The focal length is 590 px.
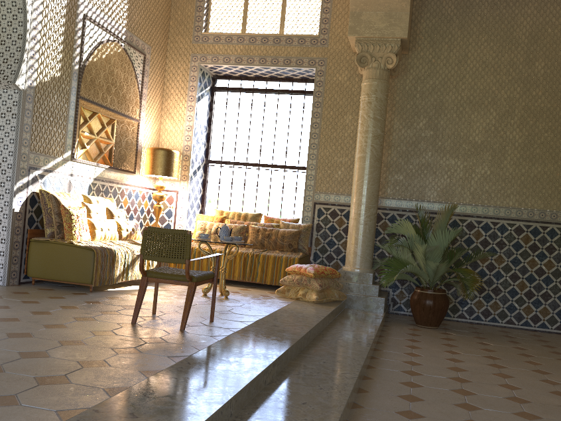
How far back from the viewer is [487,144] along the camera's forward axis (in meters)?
12.5

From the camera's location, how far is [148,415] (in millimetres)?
4001

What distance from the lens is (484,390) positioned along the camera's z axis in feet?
22.7

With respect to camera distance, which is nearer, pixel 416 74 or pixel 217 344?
pixel 217 344

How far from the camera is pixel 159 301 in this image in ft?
30.1

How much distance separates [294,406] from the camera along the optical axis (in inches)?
199

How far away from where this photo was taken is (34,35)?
31.5 feet

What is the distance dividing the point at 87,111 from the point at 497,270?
29.7 feet

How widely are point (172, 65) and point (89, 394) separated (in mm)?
11080

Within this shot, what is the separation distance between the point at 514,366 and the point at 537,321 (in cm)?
423

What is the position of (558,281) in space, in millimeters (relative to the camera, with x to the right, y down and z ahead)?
(5777, 1470, 12069)

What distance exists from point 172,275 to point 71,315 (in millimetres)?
1376

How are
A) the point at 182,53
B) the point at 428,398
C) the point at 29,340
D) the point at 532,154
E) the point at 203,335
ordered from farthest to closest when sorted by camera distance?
the point at 182,53
the point at 532,154
the point at 203,335
the point at 428,398
the point at 29,340

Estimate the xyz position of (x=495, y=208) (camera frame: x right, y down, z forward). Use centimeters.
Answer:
(456, -3, 1241)

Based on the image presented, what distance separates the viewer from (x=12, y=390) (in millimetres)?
4275

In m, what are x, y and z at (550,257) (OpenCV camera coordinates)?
(5.63, 0.99, 12.13)

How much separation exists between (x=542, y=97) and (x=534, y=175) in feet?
5.36

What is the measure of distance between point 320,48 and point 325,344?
779cm

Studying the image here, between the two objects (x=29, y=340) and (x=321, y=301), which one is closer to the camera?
(x=29, y=340)

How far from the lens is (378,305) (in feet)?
38.2

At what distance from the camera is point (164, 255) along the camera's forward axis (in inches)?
283

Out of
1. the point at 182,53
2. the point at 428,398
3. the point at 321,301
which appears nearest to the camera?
the point at 428,398

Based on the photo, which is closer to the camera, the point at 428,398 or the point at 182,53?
the point at 428,398
